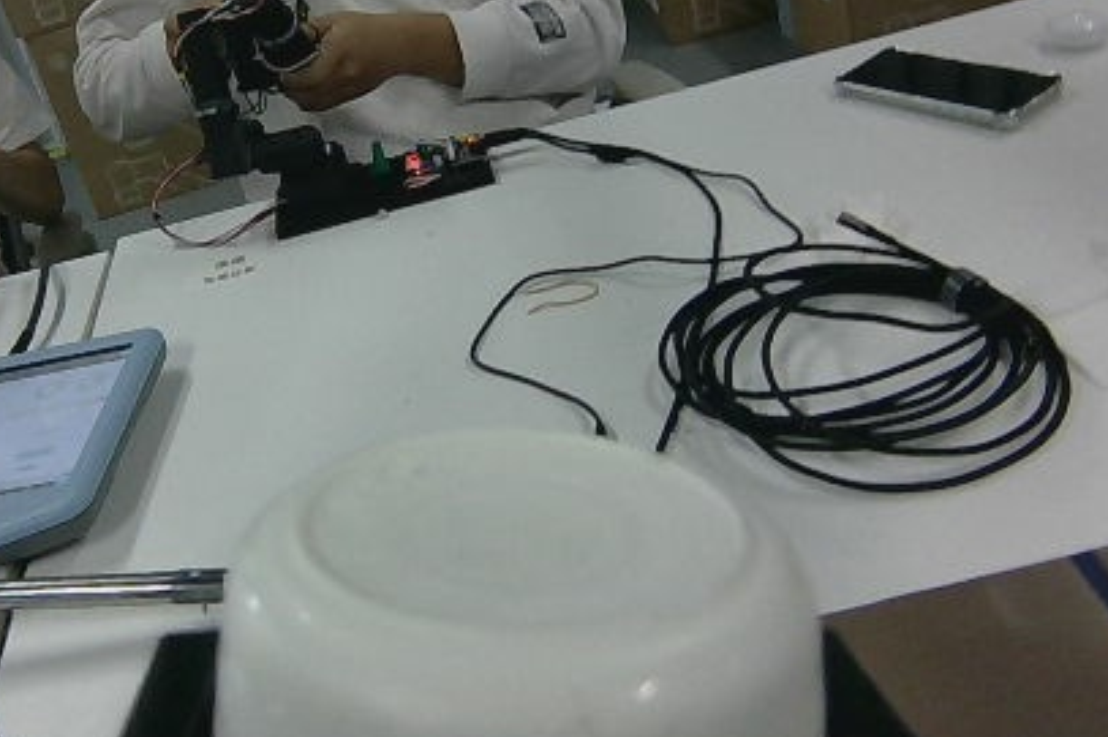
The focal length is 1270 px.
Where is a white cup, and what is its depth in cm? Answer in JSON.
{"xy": [521, 656], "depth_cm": 10.3}
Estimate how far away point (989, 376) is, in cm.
73.2
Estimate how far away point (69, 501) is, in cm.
80.0
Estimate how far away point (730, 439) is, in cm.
74.9
